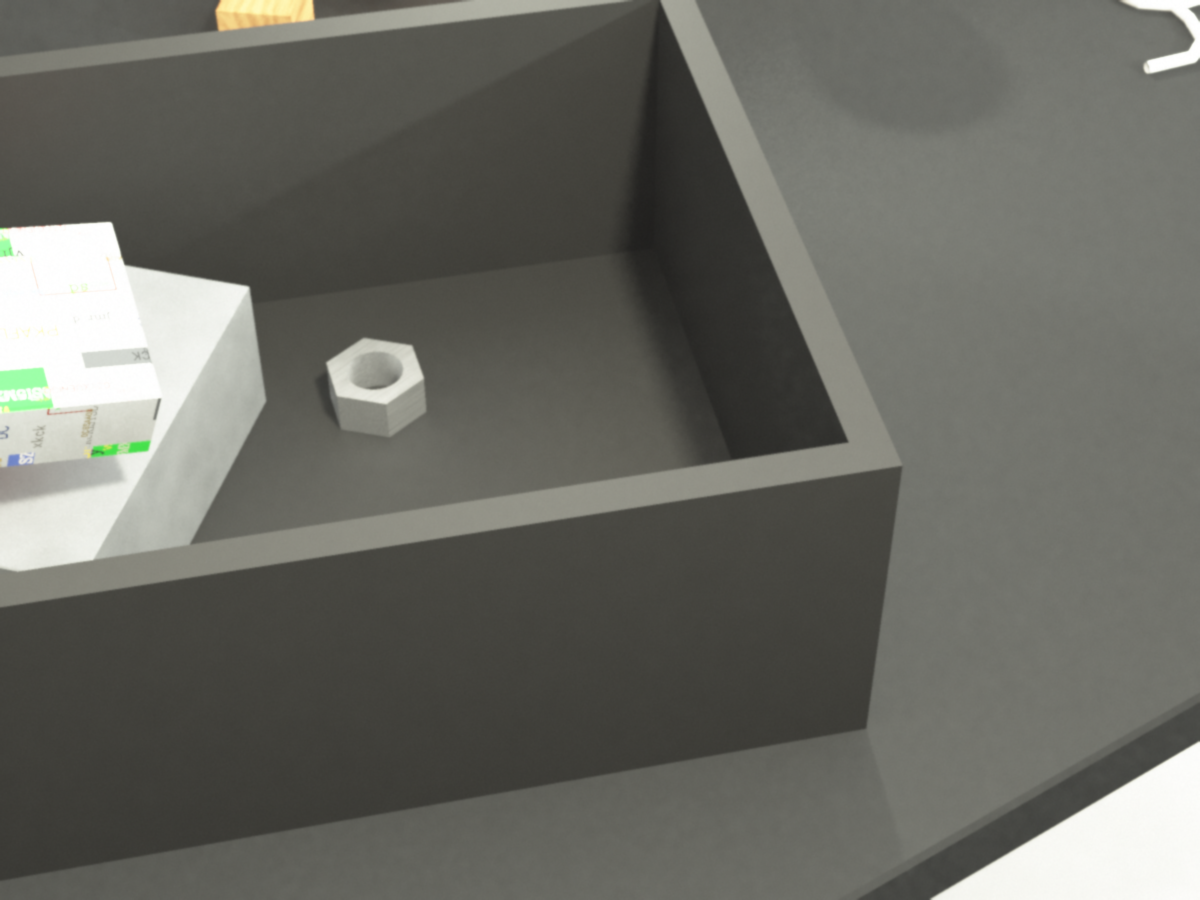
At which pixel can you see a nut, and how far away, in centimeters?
(376,371), 80.6 centimeters

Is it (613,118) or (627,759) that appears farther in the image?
(613,118)

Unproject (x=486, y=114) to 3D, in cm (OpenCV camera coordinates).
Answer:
(-4.2, -12.4, 80.6)

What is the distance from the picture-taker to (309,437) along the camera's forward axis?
79.1cm

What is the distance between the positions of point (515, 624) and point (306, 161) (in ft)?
0.821

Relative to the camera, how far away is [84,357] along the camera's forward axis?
64.9cm

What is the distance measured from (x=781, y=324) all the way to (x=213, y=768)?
220mm

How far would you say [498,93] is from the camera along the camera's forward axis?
0.800 metres

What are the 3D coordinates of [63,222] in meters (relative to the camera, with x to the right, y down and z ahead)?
(-0.197, -0.084, 0.799)

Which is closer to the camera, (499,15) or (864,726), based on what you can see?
(864,726)

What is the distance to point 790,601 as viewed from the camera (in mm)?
647

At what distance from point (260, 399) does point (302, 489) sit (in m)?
0.046

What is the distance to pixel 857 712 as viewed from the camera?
2.272ft

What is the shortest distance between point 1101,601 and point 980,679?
0.057 metres

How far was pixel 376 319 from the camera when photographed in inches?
32.97

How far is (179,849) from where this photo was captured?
667 millimetres

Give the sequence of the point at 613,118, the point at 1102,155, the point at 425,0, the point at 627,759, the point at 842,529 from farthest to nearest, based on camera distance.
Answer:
1. the point at 425,0
2. the point at 1102,155
3. the point at 613,118
4. the point at 627,759
5. the point at 842,529

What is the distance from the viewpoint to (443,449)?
78.7cm
